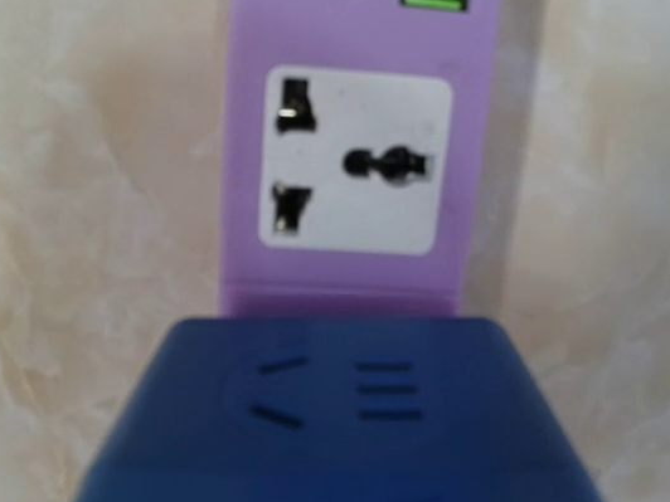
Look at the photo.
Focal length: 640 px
Query: How far from the camera would you say pixel (321,200) is?
A. 461 mm
B. 118 mm
C. 233 mm
D. 910 mm
Result: B
Query: Where along the depth axis is pixel (40,169), counting from the camera?
A. 142 mm
B. 82 mm
C. 246 mm
D. 424 mm
Result: A
Query: In this picture, how far from the camera is pixel (470,444)?
A. 36 mm
B. 78 mm
C. 170 mm
Result: B
